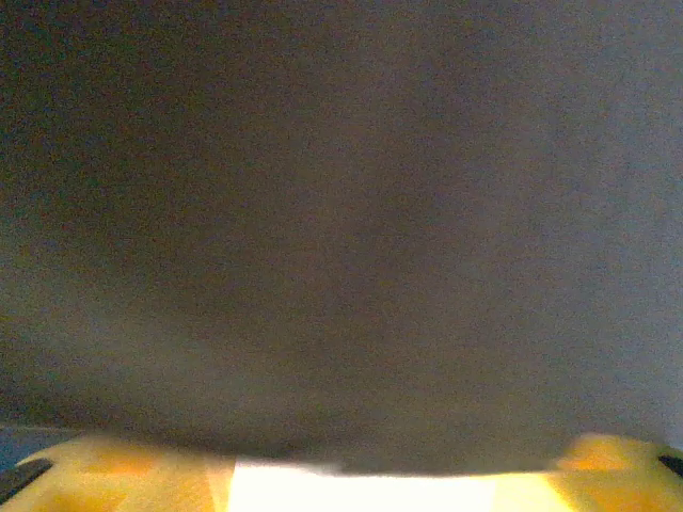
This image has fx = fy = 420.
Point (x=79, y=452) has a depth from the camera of 71 mm.
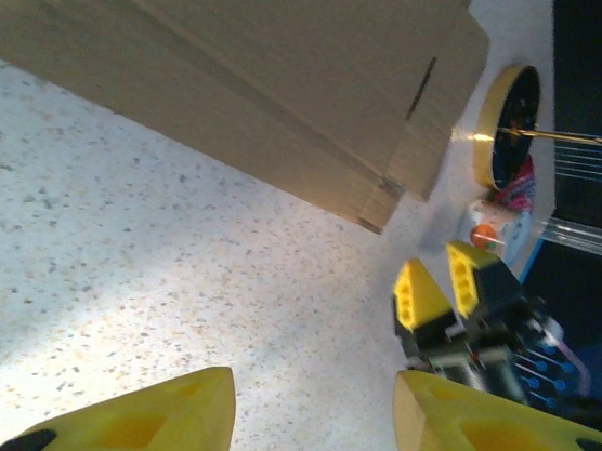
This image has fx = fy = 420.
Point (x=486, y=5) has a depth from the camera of 425 mm.
